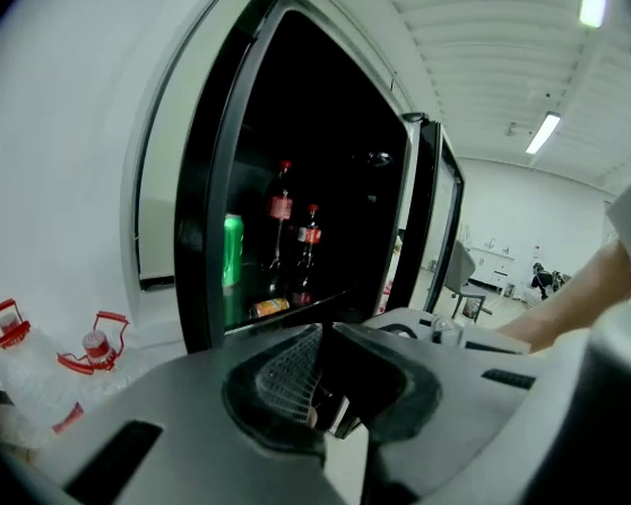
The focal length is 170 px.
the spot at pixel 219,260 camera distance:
12.0 centimeters
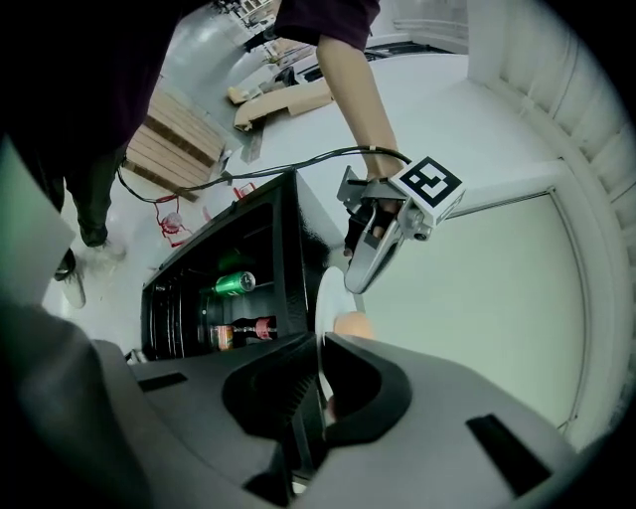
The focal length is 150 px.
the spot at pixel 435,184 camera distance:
12.4 centimeters
